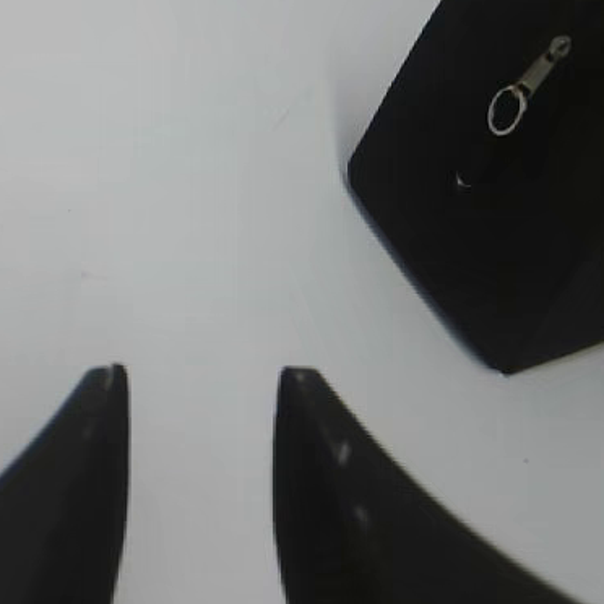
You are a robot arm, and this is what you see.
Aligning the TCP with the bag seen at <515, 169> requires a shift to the right.
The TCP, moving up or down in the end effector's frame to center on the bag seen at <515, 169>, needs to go 0.030 m down.
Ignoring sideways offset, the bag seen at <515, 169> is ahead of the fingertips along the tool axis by 0.226 m.
